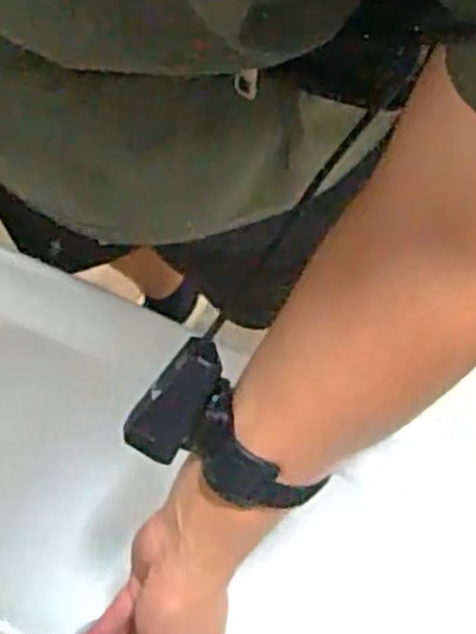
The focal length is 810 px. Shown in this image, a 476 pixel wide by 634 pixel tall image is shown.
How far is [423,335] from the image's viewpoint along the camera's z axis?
0.358m

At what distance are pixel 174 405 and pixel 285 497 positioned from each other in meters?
0.080

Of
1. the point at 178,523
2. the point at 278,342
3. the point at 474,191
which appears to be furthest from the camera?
the point at 178,523

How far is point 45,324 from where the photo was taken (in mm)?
704

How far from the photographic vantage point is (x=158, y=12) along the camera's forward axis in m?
0.286

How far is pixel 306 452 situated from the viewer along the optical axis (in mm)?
408

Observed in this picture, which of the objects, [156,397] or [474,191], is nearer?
[474,191]

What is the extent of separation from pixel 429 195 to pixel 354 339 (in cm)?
7.3

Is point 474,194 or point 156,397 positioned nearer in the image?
point 474,194

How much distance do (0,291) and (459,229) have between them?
1.532ft

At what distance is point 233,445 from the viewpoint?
448mm

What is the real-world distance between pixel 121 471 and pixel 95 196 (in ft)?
1.268

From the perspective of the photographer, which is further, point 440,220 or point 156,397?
point 156,397

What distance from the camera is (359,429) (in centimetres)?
39.6

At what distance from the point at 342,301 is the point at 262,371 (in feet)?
0.234

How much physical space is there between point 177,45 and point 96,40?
0.030 meters

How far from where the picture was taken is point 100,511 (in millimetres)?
768

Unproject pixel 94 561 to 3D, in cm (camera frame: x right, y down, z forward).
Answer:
(-13.7, 23.3, 75.3)

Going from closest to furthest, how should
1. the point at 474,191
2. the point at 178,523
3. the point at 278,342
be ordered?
1. the point at 474,191
2. the point at 278,342
3. the point at 178,523

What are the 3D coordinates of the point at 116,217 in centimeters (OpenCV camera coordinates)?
(-7.5, -6.0, 49.8)

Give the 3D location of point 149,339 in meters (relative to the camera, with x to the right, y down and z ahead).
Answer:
(-0.078, 0.021, 0.702)

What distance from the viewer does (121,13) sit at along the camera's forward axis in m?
0.289

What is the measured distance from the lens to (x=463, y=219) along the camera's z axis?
33.2cm
